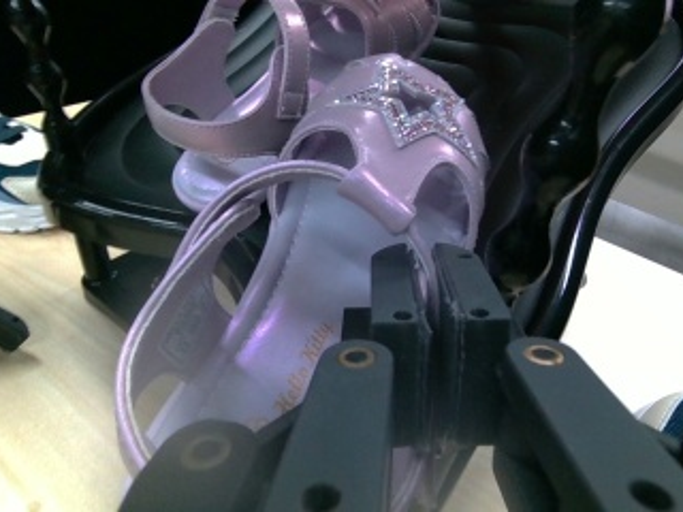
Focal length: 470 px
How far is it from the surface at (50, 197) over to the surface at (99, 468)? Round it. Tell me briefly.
About 14 cm apart.
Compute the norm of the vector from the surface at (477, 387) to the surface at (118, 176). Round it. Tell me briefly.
Somewhere around 23 cm.
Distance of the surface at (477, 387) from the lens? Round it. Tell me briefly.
The surface at (477, 387) sits about 8 cm away.
